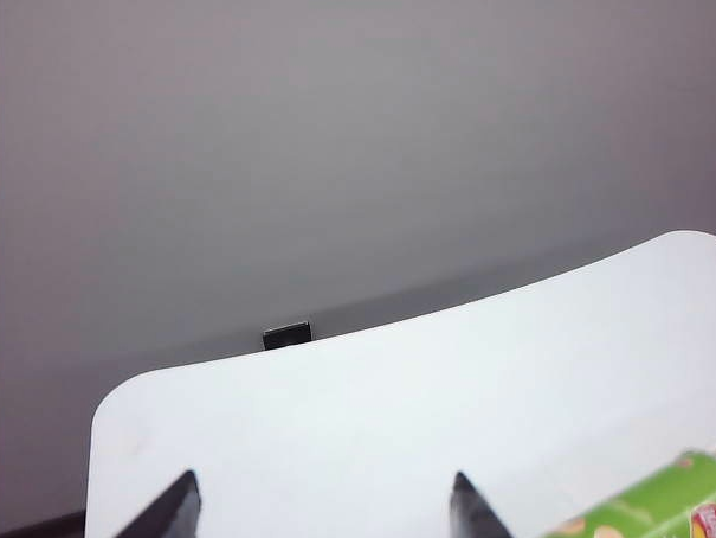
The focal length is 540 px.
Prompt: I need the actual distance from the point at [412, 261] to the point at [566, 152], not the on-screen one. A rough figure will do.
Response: ~0.34 meters

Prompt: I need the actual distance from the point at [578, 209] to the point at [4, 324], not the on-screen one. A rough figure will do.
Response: ~1.02 meters

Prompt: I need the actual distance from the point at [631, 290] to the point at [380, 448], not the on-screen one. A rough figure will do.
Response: ~0.35 meters

